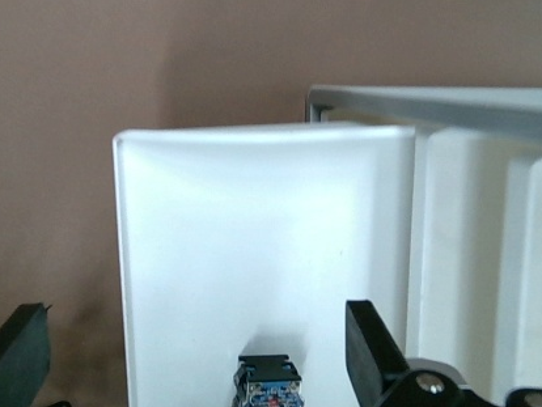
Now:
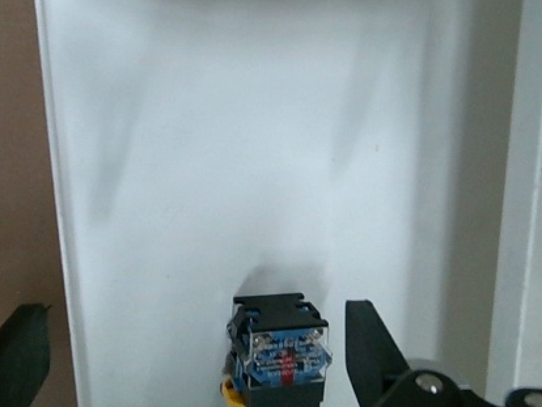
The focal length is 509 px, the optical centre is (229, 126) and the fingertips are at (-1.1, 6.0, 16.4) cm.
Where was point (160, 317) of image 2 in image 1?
[187, 368]
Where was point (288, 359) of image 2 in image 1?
[273, 402]
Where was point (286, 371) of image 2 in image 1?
out of view
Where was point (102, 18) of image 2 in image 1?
[160, 174]
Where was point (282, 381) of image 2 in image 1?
out of view
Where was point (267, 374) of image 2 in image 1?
out of view
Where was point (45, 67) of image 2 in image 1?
[122, 205]
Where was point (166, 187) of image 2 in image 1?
[195, 279]
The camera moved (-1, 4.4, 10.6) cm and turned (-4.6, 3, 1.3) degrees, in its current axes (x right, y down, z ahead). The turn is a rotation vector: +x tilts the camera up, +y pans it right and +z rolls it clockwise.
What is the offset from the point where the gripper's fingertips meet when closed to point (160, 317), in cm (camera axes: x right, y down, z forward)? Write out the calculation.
Match in image 1: (187, 368)
Lens distortion: small
Without the rotation = (187, 368) rotated by (4.6, -3, -1.3) degrees = (167, 322)
Disparity in x = 167 - 160 = 7 px, too small to triangulate
Depth by eye ~ 21.4 cm
Right of the camera = (x - centre x) * depth / focal length = (160 - 229) * 21.4 / 509 = -2.9 cm
Down from the camera = (y - centre y) * depth / focal length = (317 - 126) * 21.4 / 509 = 8.0 cm
Offset = (right, down, depth) - fingertips = (-2.9, 8.0, 21.4) - (-1.1, 6.0, 16.4) = (-1.8, 2.0, 5.0) cm
Between the fingers? no
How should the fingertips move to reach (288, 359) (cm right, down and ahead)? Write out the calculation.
Match in image 1: (273, 402)
Lens distortion: small
Without the rotation = (273, 402) rotated by (4.6, -3, -1.3) degrees = (251, 350)
Disparity in x = 251 - 288 = -37 px
Pixels from centre = 251 - 229 = 22 px
Depth = (focal length * move right - pixels from centre * move ahead) / disparity = (509 * (-1) - 22 * 10.6) / (-37) = (-509 - 233.2) / (-37) = -742.2 / (-37) = 20.1 cm
Right of the camera = (x - centre x) * depth / focal length = (288 - 229) * 20.1 / 509 = 2.3 cm
Down from the camera = (y - centre y) * depth / focal length = (359 - 126) * 20.1 / 509 = 9.2 cm
Offset = (right, down, depth) - fingertips = (2.3, 9.2, 20.1) - (-1.1, 6.0, 16.4) = (3.4, 3.2, 3.7) cm
Between the fingers? no
